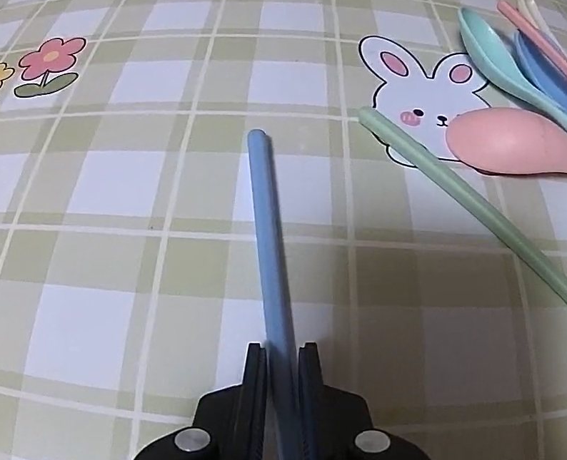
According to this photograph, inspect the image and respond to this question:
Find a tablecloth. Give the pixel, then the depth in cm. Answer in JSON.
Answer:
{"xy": [112, 212], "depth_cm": 15.6}

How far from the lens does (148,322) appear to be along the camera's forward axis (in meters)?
0.135

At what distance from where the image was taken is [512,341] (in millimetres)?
135

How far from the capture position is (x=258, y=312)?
0.454ft

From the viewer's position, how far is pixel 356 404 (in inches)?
3.62

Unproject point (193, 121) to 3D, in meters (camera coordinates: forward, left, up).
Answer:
(0.181, 0.038, 0.046)

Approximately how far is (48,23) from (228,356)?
0.780 ft

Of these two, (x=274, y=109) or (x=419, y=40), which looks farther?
(x=419, y=40)

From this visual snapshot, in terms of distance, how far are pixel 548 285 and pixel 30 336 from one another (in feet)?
0.623

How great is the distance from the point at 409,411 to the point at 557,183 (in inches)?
4.98

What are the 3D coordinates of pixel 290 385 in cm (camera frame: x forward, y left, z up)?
(12.4, -0.2, -4.6)

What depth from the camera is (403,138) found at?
172 mm

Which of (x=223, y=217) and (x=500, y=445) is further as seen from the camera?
(x=223, y=217)

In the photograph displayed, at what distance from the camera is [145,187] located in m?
0.162

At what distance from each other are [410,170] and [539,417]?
0.350 ft

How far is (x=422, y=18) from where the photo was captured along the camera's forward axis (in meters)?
0.237

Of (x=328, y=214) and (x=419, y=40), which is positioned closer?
(x=328, y=214)

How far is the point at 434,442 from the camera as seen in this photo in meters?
0.117

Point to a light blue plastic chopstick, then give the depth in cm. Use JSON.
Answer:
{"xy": [269, 227], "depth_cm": 15.4}
